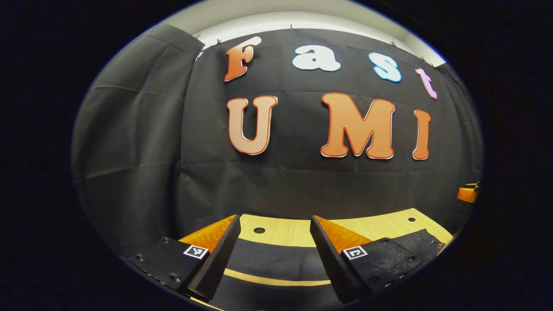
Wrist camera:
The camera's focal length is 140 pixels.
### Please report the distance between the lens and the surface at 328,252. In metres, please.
0.078 metres

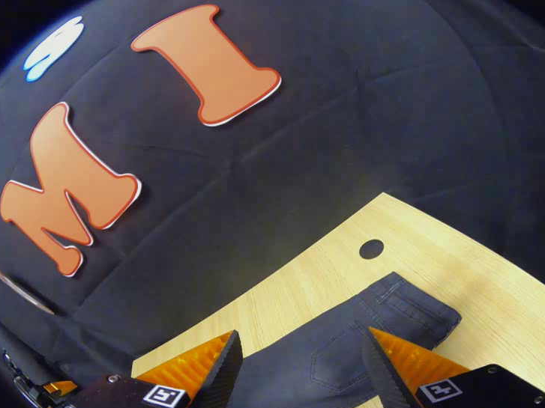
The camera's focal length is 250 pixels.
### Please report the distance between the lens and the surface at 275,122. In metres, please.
0.438 metres

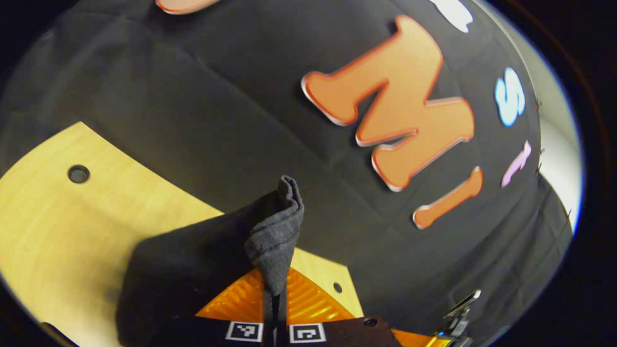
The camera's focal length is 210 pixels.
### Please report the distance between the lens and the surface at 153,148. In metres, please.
0.377 metres

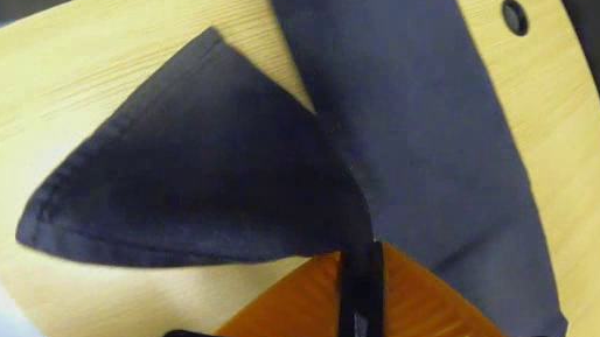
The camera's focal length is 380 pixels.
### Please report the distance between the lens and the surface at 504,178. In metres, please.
0.392 metres

